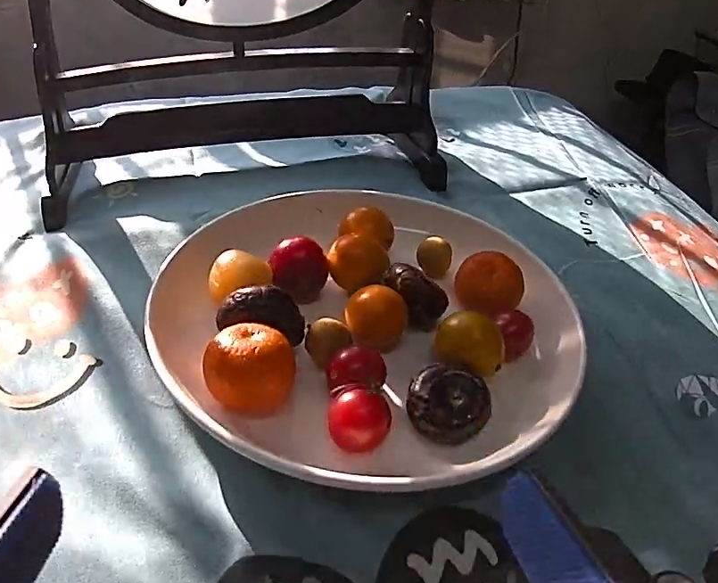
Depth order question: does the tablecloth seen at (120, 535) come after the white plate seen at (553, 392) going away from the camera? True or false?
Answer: false
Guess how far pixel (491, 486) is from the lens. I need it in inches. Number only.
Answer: 10.3
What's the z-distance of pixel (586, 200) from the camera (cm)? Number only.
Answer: 49.4
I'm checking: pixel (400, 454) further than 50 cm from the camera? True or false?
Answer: false
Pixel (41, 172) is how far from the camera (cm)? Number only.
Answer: 48.3
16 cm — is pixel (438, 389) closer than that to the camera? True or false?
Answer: false
